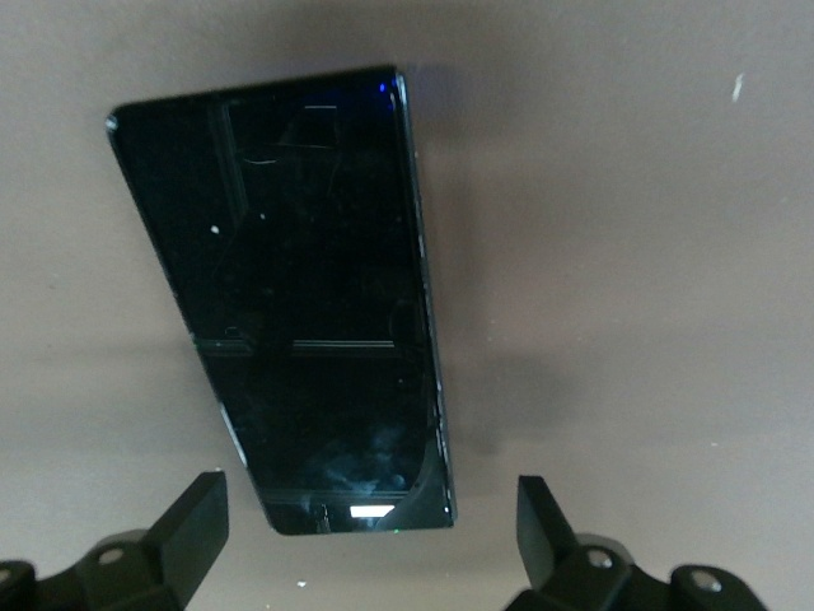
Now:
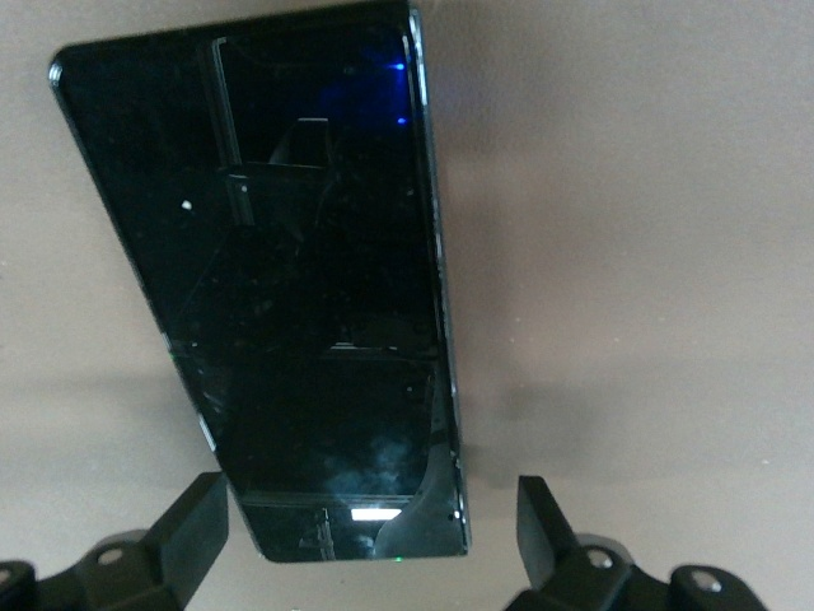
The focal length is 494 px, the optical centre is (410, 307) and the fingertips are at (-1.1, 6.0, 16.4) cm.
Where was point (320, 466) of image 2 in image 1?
[324, 448]
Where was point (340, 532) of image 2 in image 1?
[342, 504]
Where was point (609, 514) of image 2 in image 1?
[591, 480]
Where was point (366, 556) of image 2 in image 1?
[366, 529]
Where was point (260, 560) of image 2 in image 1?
[270, 533]
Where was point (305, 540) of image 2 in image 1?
[312, 513]
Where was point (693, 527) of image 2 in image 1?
[670, 489]
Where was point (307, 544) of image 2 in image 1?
[313, 516]
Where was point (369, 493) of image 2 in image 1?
[366, 472]
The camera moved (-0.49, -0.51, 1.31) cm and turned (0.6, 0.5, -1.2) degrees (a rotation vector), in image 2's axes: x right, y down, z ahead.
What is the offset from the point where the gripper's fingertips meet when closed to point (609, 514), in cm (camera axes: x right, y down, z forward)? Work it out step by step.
Match in image 1: (591, 480)
Lens distortion: small
With the camera's turn undone = (591, 480) rotated by (-0.6, -0.5, 1.2) degrees = (583, 489)
Parallax in x = 583 - 609 = -26 px
Pixels from centre = 583 - 410 = 173 px
Depth = (focal length · move right - pixels from centre · move ahead) / parallax = (494 · (-0.49) - 173 · 1.31) / (-26) = (-242.06 - 226.63) / (-26) = -468.69 / (-26) = 18.0 cm
Right of the camera ≈ 7.4 cm
Down from the camera ≈ 7.6 cm
From the fingertips = (right, down, depth) - fingertips = (7.4, 7.6, 18.0) - (-1.1, 6.0, 16.4) = (8.5, 1.6, 1.6) cm
Is that point where the fingertips would close? no
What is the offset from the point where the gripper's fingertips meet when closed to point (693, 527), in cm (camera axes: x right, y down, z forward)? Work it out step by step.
Match in image 1: (670, 489)
Lens distortion: small
With the camera's turn undone = (670, 489) rotated by (-0.6, -0.5, 1.2) degrees = (662, 499)
Parallax in x = 662 - 693 = -31 px
Pixels from centre = 662 - 410 = 252 px
Depth = (focal length · move right - pixels from centre · move ahead) / parallax = (494 · (-0.49) - 252 · 1.31) / (-31) = (-242.06 - 330.12) / (-31) = -572.18 / (-31) = 18.5 cm
Right of the camera ≈ 10.8 cm
Down from the camera ≈ 8.4 cm
From the fingertips = (right, down, depth) - fingertips = (10.8, 8.4, 18.5) - (-1.1, 6.0, 16.4) = (11.9, 2.4, 2.1) cm
Is that point where the fingertips would close? no
